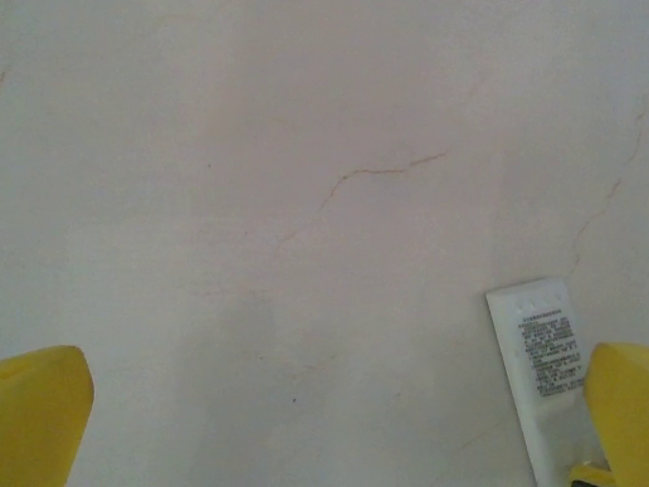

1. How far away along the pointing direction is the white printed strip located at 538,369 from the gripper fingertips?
5.2 inches
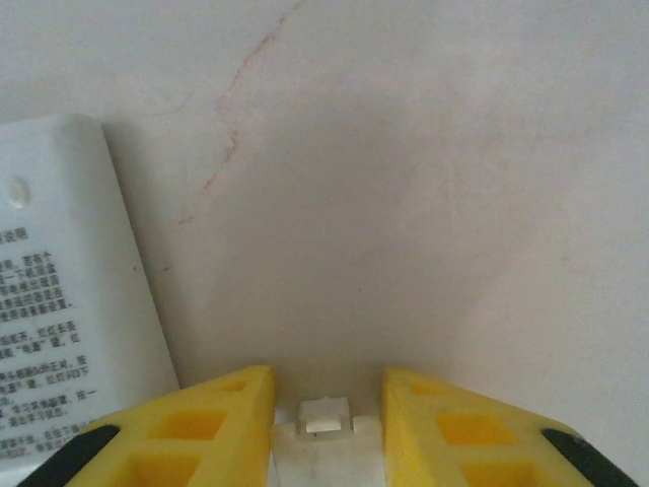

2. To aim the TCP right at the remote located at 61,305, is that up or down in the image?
Up
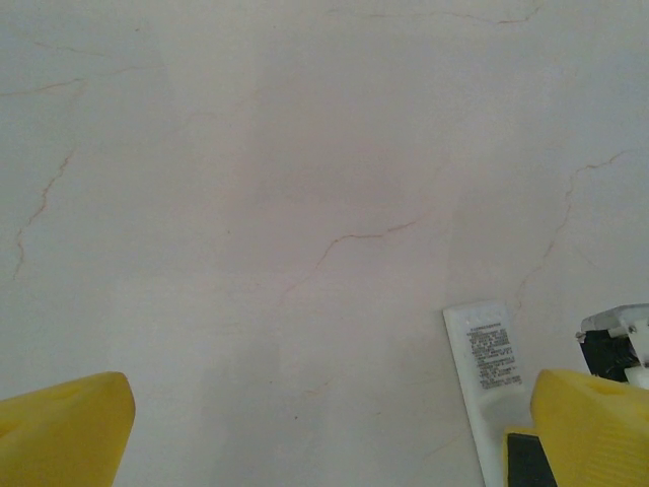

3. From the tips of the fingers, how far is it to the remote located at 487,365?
8.9 inches
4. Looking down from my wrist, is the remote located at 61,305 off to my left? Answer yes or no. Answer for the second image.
Yes
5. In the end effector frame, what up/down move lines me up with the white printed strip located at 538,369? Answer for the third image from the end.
Down: 5.4 inches
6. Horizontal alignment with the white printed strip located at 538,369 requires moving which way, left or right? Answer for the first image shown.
Right
